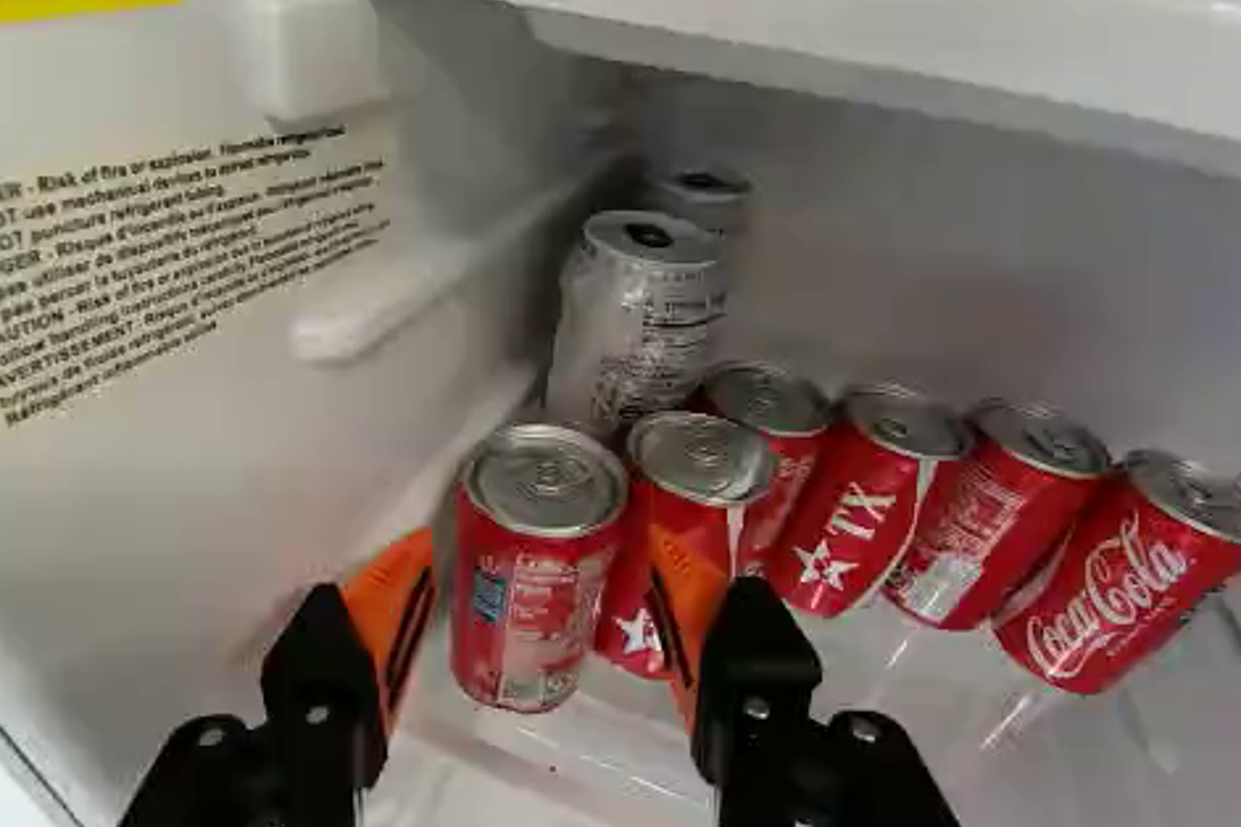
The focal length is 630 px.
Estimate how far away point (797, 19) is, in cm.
9.1
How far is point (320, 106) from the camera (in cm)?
11.9
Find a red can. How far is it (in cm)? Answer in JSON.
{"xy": [1034, 470], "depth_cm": 24.9}
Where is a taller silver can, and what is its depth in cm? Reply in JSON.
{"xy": [641, 272], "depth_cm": 22.7}
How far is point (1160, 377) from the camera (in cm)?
32.1
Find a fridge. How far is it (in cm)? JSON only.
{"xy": [122, 240], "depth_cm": 9.3}
